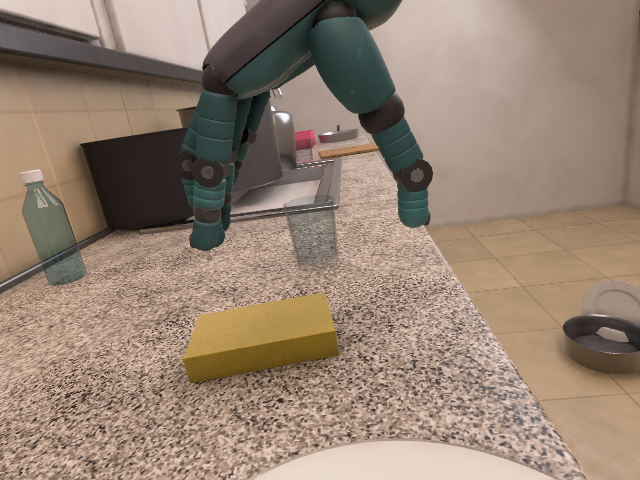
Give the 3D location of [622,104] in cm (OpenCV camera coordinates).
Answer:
(230.2, -103.1, 312.4)

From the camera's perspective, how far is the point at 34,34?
0.750 meters

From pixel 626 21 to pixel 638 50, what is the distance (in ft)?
0.741

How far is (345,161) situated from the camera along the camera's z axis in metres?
1.583

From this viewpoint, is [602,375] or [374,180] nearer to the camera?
[374,180]

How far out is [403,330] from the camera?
1.246 ft

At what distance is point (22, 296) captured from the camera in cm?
63.4

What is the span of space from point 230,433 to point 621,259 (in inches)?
111.63

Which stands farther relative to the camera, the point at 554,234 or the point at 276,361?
the point at 554,234

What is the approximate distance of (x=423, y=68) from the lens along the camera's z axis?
3.126 m

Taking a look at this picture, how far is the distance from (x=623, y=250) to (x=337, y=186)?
2378mm

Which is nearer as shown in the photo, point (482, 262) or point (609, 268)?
point (609, 268)

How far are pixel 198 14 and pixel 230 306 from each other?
1.646m

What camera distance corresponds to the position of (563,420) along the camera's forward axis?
137.7 centimetres

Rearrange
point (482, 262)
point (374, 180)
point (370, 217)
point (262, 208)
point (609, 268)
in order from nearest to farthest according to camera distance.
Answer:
point (370, 217) → point (374, 180) → point (262, 208) → point (609, 268) → point (482, 262)

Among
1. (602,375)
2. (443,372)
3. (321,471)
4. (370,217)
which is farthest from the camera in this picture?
(602,375)

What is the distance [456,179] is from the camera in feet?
11.059

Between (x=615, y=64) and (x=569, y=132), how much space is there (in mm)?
545

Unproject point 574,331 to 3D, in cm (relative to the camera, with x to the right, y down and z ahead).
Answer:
(109.9, 39.5, 177.2)

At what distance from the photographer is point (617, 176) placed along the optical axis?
329.0cm

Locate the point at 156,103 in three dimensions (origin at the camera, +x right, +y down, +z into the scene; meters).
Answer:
(-0.527, -0.440, 1.323)

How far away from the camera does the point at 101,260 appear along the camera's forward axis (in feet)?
2.498

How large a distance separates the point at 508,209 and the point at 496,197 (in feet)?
0.491
